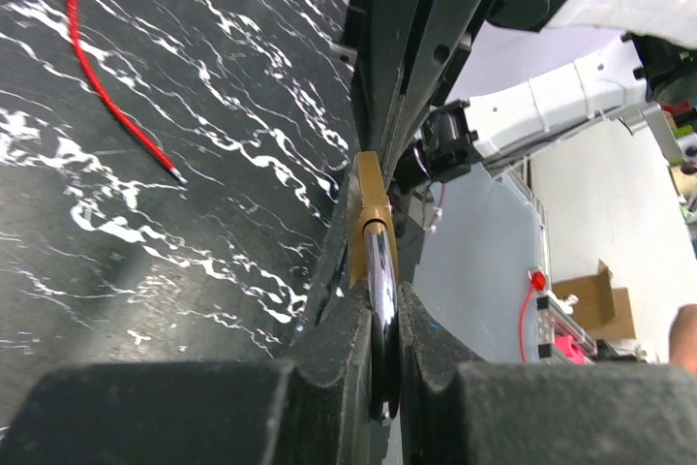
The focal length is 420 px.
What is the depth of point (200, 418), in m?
0.031
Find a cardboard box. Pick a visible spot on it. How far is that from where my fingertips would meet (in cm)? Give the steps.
Where the fingertips would meet: at (384, 286), depth ≈ 14.9 cm
Cardboard box: at (602, 312), depth ≈ 207.7 cm
Ahead = object depth − fingertip depth = 207.7 − 14.9 = 192.8 cm
Right of the fingertips ≈ 105.7 cm
Down from the fingertips ≈ 36.1 cm
Straight-line distance = √(ahead² + right² + down²) = √(192.8² + 105.7² + 36.1²) = 222.8 cm
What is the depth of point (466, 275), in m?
0.707
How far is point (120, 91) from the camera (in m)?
0.359
